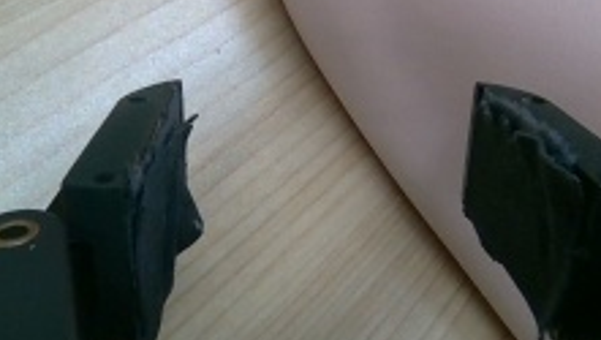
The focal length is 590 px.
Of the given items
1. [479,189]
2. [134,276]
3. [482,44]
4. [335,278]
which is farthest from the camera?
[335,278]

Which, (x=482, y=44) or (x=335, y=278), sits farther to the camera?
(x=335, y=278)

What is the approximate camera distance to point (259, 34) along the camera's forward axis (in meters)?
0.156

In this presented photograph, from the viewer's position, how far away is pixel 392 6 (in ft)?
0.439

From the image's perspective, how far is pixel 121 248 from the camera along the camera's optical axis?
2.89 inches

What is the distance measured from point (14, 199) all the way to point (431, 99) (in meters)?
0.094

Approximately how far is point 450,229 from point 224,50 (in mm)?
73

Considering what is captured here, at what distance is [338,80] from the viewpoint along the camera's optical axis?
0.497ft

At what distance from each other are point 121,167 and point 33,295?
0.067ft

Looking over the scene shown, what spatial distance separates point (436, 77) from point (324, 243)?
0.160 ft

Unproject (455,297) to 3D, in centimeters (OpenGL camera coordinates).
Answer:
(4.0, -3.3, -16.0)

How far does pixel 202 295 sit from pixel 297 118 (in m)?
0.051

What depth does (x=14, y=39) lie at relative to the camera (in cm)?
13.1

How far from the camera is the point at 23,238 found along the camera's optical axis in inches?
2.73

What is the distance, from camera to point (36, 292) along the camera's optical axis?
0.199ft

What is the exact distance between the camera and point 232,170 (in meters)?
0.144

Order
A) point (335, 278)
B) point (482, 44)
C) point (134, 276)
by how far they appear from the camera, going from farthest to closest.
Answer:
point (335, 278)
point (482, 44)
point (134, 276)

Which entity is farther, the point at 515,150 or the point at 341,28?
the point at 341,28

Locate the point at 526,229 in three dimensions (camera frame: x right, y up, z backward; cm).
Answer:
(3.2, -0.8, -8.7)

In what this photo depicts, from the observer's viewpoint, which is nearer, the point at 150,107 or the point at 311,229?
the point at 150,107

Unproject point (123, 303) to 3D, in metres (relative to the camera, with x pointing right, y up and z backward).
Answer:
(-0.023, -0.017, -0.076)

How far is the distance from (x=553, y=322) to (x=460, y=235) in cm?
6.4

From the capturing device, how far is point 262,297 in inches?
5.52
